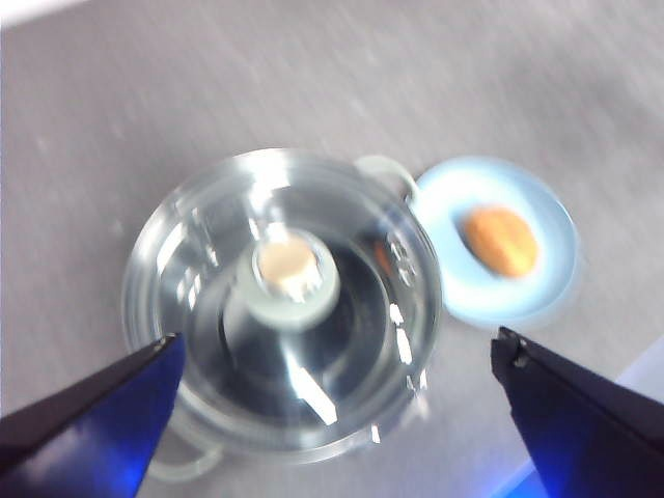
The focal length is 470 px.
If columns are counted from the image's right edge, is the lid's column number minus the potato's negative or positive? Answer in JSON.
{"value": "positive"}
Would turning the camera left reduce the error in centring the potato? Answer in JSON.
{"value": "no"}
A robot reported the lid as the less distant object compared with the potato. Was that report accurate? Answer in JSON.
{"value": "yes"}
